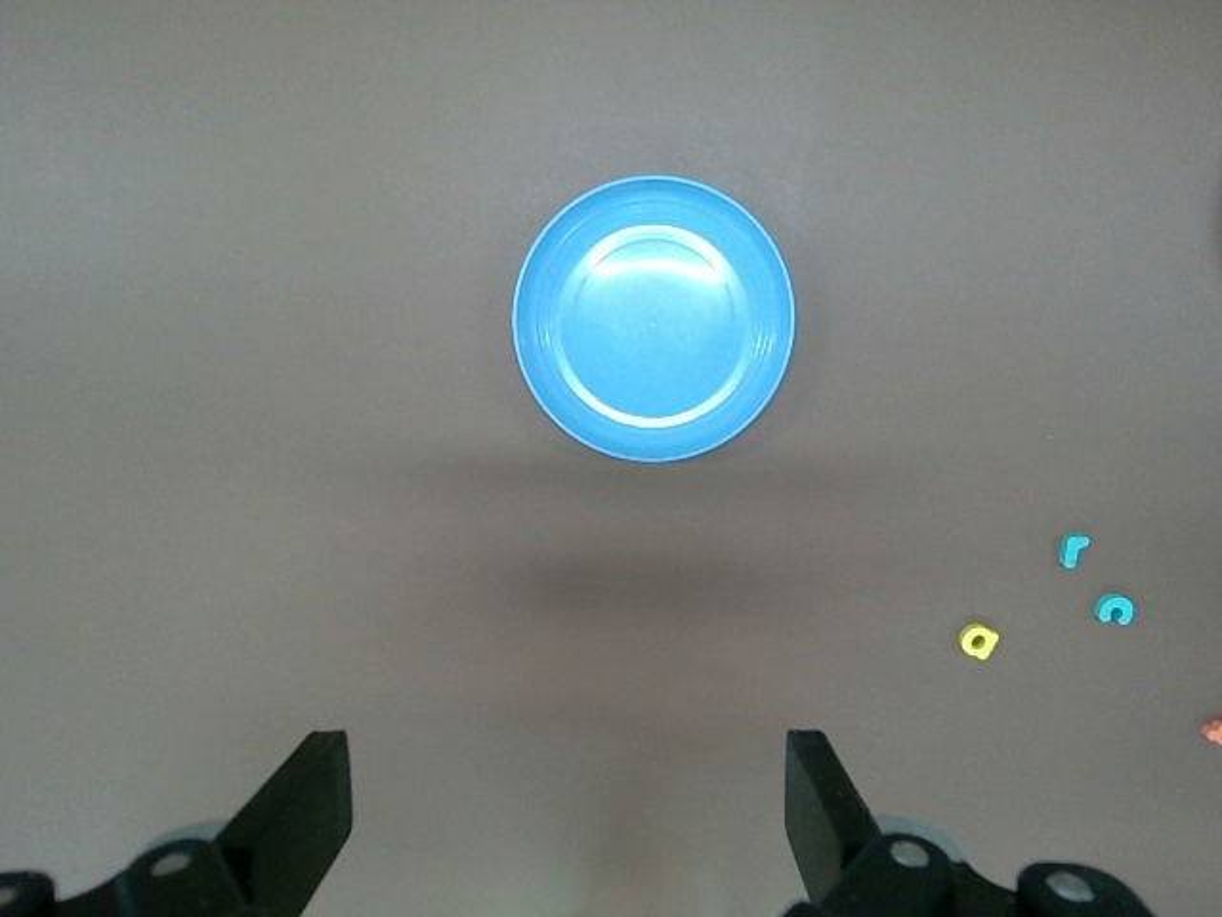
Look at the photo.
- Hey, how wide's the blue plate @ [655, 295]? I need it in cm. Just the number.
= 19.8
